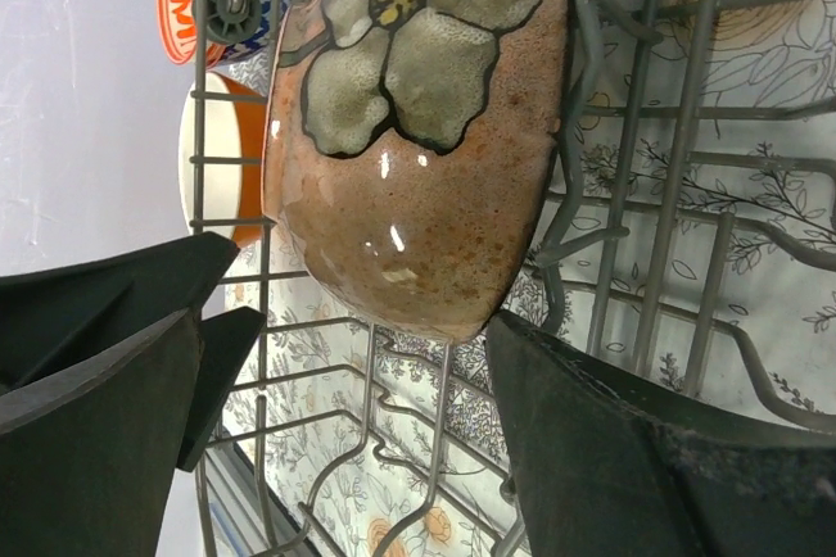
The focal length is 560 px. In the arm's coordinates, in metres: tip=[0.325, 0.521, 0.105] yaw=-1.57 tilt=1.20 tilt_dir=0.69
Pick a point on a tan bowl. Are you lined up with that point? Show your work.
Tan bowl: at (412, 114)
Spot straight below the gripper: (563, 295)
Gap right in the image: about 0.035 m, ignoring height (the point only appears left of the landing spot because of the viewpoint)
Gap up in the image: about 0.049 m
Image right, in the arm's axes = (cos(yaw), sin(yaw)) = (cos(-1.57), sin(-1.57)) = (0.001, -1.000)
Image up, in the arm's axes = (-sin(yaw), cos(yaw)) = (1.000, 0.001)
Move = gap right * image right + gap up * image up = 0.035 * (0.001, -1.000) + 0.049 * (1.000, 0.001) = (0.049, -0.035) m
New position = tip + move = (0.325, 0.521) + (0.049, -0.035) = (0.374, 0.486) m
Distance to move = sqrt(0.049^2 + (-0.035)^2) = 0.060 m
Lined up (within 0.02 m)? 0.060 >= 0.02, so no
